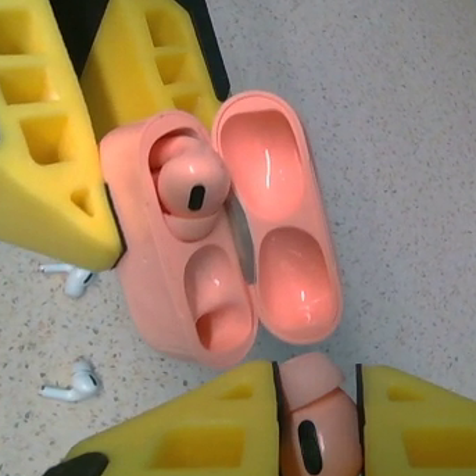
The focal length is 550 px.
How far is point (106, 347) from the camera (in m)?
0.35
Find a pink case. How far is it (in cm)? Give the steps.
Pixel: (193, 307)
Endpoints: (122, 257), (323, 208)
Span in the image = √((323 - 122)² + (257 - 208)²) = 207 px
True span ≈ 4.7 cm
Distance = focal length × true span / span in the image = 550 × 4.7 / 207 = 12.5 cm
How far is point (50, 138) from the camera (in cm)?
12.0
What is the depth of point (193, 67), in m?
0.14
